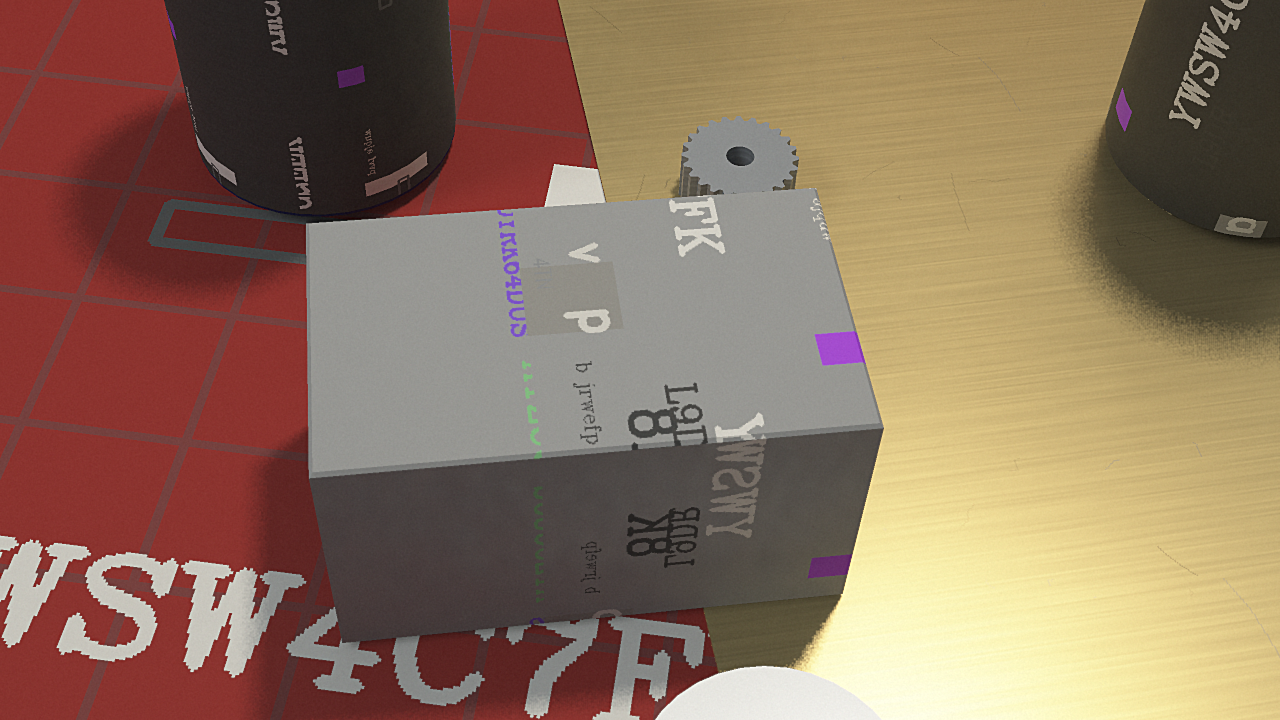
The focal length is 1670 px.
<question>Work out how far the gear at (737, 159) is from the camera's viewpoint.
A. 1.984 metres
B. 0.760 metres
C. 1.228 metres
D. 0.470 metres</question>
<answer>D. 0.470 metres</answer>
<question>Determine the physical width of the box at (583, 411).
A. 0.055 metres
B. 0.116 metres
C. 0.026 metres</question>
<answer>B. 0.116 metres</answer>
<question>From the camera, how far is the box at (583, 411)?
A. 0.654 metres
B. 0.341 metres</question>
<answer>B. 0.341 metres</answer>
